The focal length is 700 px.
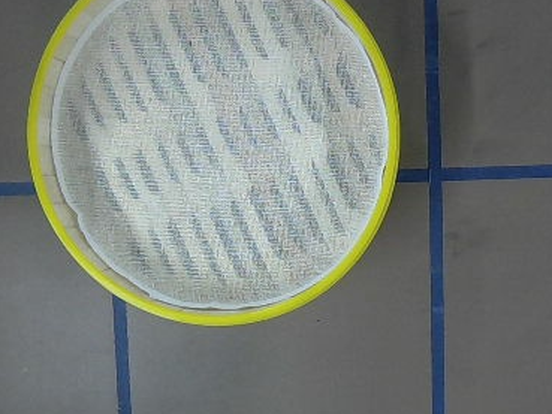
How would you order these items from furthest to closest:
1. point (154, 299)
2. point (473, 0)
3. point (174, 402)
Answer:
point (174, 402), point (473, 0), point (154, 299)

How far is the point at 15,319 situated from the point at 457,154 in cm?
36.1

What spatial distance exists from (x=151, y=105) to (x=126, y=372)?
219mm

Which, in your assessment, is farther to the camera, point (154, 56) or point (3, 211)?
point (3, 211)

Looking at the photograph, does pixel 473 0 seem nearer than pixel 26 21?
Yes

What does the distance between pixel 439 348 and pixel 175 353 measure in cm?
20.4

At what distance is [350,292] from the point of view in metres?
0.529

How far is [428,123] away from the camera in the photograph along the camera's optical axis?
0.519 m

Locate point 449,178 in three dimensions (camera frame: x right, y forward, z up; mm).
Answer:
(131, 518, 22)

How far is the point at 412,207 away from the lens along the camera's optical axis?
0.522 metres

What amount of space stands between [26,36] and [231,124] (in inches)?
7.89

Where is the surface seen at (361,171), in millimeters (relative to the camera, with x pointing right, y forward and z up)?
(54, 438, 23)

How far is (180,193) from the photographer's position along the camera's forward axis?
45.3 cm

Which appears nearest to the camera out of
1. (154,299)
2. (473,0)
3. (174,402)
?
(154,299)

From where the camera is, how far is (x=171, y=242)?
0.455m

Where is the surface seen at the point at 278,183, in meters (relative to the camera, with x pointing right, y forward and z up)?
(0.002, 0.447, 0.015)

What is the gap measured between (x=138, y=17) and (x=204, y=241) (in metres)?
0.142

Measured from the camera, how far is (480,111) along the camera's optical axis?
51.4 centimetres

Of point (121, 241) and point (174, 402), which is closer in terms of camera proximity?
point (121, 241)

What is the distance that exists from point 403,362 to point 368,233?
15.6cm

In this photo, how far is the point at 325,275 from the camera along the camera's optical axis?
16.85 inches

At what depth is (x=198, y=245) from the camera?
0.453 m

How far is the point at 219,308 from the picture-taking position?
0.441 metres
